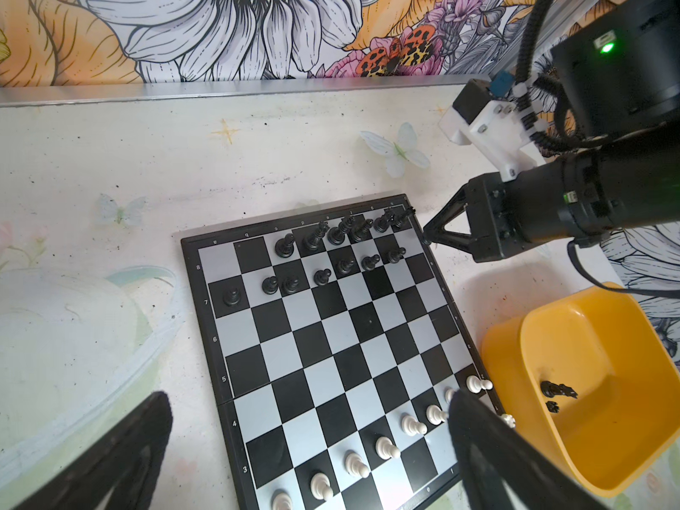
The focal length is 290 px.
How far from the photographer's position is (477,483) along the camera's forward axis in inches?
3.54

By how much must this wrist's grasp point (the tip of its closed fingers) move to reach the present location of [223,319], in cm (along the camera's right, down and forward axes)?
(-9.7, 0.7, 15.8)

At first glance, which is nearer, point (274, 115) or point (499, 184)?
point (499, 184)

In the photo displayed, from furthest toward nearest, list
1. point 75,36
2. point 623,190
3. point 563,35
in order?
point 563,35 > point 75,36 > point 623,190

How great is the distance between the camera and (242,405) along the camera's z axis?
238 millimetres

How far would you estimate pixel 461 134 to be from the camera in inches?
11.07

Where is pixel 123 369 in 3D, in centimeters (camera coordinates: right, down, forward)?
(-18.1, 8.9, 22.4)

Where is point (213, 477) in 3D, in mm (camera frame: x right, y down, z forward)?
(-104, 168, 228)

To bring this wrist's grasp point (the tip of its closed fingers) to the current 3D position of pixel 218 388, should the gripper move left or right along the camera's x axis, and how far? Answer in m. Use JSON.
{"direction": "left", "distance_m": 0.093}

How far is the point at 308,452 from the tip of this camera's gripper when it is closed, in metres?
0.188

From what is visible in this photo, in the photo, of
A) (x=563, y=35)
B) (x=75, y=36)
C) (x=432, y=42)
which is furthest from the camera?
(x=563, y=35)

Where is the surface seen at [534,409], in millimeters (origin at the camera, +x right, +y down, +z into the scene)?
(189, 141, 309)

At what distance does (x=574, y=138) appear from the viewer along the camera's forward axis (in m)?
0.220

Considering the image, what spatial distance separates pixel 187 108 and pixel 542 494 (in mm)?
407

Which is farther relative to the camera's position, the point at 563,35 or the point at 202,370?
the point at 563,35

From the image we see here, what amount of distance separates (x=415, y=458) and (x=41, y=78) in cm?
53.5

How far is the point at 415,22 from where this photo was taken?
0.447 m

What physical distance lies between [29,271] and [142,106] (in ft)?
0.647

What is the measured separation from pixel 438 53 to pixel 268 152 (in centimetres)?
39.7

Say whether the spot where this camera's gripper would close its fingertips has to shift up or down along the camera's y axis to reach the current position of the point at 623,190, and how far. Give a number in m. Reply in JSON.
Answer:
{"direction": "up", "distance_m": 0.085}

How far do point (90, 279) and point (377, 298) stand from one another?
0.277 meters

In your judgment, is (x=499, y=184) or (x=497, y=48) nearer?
(x=499, y=184)

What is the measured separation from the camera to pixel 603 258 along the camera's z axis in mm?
558

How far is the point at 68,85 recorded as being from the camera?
0.967 ft

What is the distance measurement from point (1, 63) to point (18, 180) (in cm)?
12.6

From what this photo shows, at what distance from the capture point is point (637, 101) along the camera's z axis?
0.567ft

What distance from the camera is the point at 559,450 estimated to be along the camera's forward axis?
296 mm
